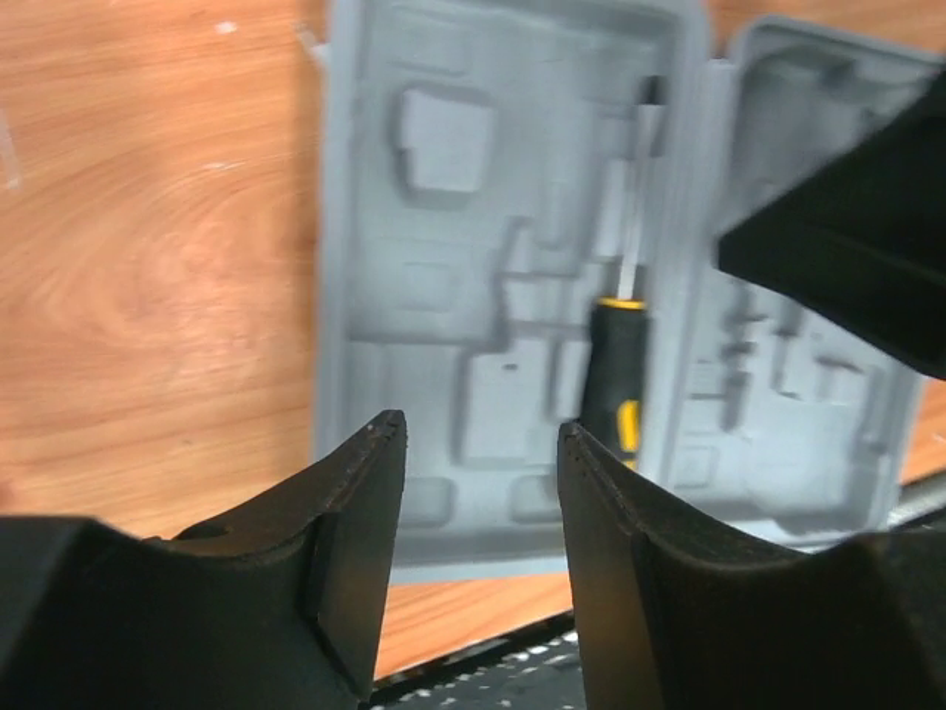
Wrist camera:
Which lateral direction in the image, right or left, should the black-and-yellow handle be shifted to align with the gripper?

left

To get the black-and-yellow handle onto the grey tool case at [478, 151], is the required image direction down or up?

up

If the gripper were moved 20 centimeters forward, would its fingertips pass beyond the grey tool case at [478, 151]?

yes

